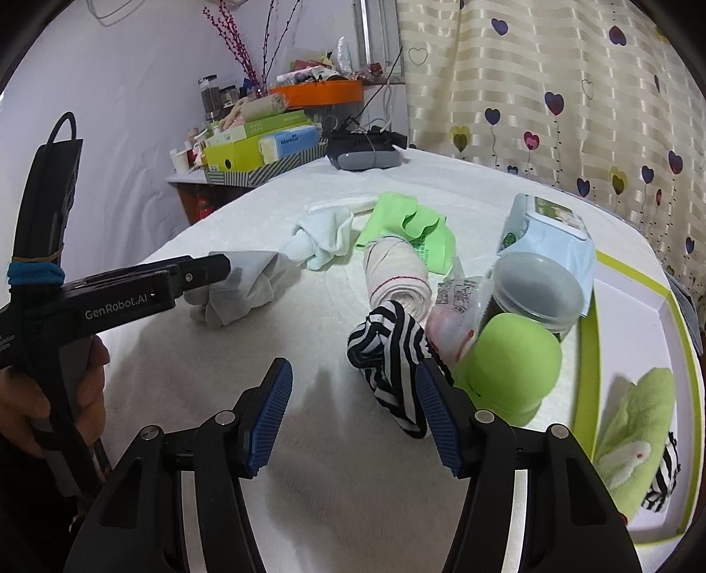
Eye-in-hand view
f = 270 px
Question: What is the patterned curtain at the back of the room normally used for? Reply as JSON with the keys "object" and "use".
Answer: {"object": "curtain", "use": "covering a window to block light and give privacy"}

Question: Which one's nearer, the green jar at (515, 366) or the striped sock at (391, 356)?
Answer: Pretty sure it's the green jar.

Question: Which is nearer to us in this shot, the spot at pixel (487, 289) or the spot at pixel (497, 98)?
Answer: The spot at pixel (487, 289), by the look of it.

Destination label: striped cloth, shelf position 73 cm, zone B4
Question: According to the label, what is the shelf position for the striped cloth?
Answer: The shelf position for the striped cloth is 73 cm.

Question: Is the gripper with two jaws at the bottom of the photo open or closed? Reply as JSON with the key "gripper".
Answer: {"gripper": "open"}

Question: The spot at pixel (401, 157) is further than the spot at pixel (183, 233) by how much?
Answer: by 16.4cm

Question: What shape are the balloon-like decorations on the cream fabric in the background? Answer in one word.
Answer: Heart

